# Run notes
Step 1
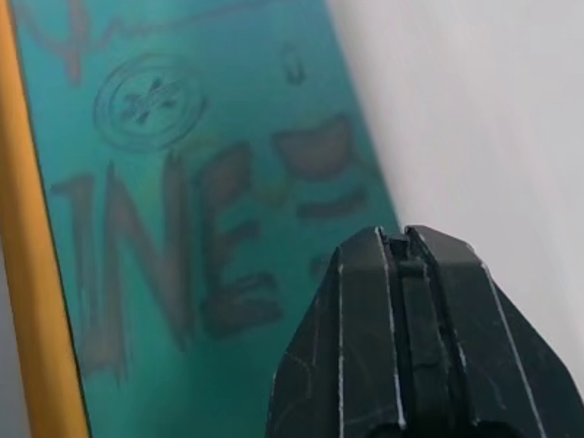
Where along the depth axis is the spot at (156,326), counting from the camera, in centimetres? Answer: 12.1 centimeters
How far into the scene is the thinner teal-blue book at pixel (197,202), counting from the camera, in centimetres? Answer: 13.1 centimeters
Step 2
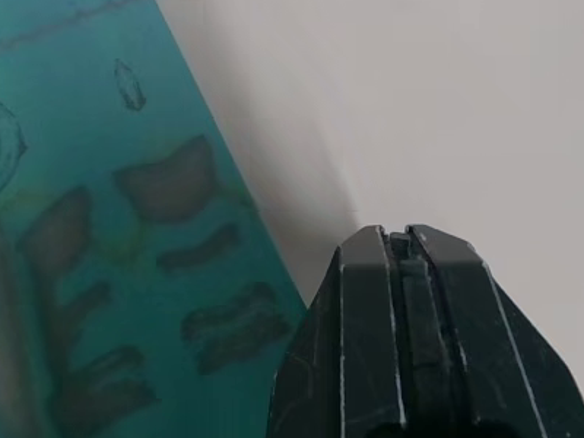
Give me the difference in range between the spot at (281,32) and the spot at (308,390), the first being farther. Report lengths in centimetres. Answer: 10.5 centimeters
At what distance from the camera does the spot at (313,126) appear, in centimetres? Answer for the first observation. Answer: 14.2 centimeters
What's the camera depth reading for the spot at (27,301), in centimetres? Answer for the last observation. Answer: 10.3 centimeters
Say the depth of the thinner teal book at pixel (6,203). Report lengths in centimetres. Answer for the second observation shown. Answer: 11.1 centimeters
